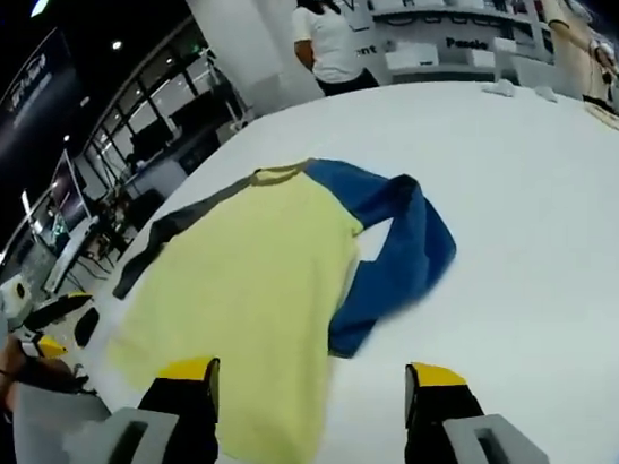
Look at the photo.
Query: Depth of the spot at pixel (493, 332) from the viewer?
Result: 5.1 in.
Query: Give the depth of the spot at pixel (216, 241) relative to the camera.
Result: 13.8 in.
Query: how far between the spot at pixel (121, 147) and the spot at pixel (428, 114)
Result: 221.6 in.
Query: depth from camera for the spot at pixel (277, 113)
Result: 39.9 in.
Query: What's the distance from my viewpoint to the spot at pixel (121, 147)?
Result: 147.2 in.
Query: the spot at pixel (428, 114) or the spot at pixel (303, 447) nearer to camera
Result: The spot at pixel (303, 447).
